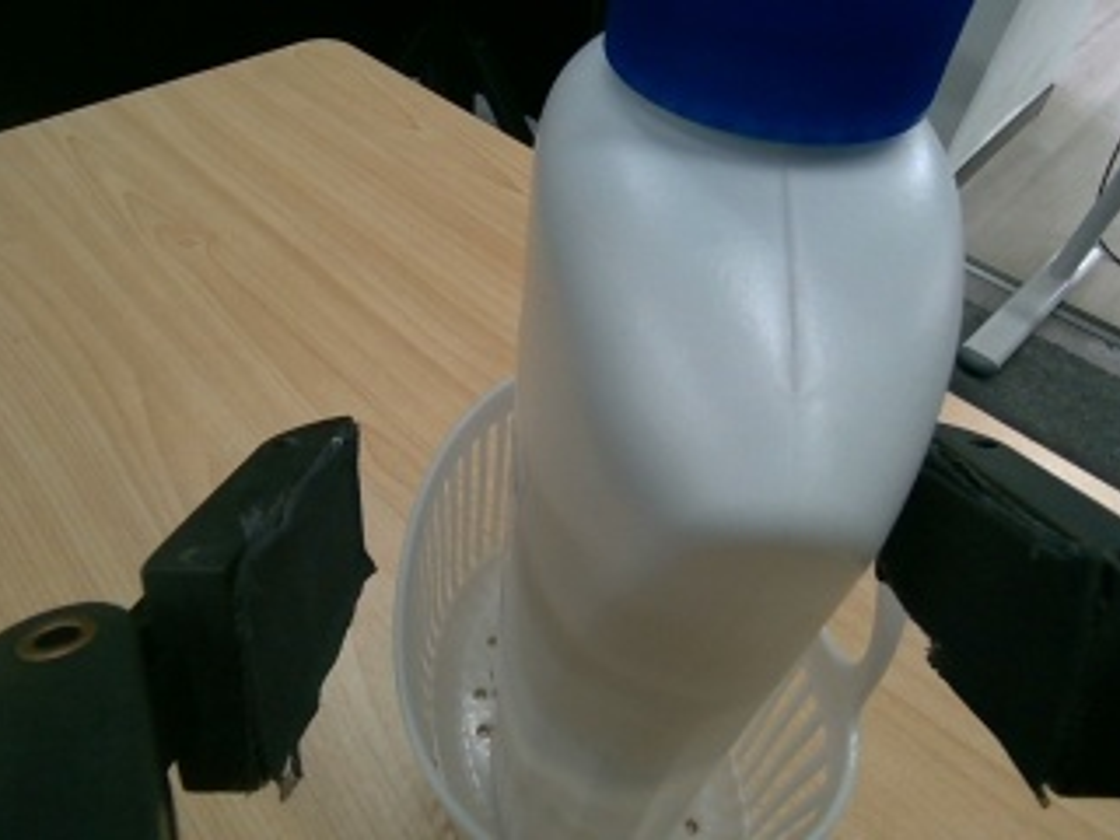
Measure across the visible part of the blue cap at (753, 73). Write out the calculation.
Actual size ~ 3.2 cm
Edge pixels: (617, 73), (943, 73)
Size in pixels = 943 - 617 = 326 px
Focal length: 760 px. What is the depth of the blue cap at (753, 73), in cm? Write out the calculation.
Depth = focal length * actual size / size in pixels = 760 * 3.2 / 326 = 7.5 cm
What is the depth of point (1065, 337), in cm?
130.3
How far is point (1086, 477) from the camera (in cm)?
32.5
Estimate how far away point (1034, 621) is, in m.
0.071
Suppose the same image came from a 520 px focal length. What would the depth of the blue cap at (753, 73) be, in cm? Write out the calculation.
Depth = focal length * actual size / size in pixels = 520 * 3.2 / 326 = 5.1 cm
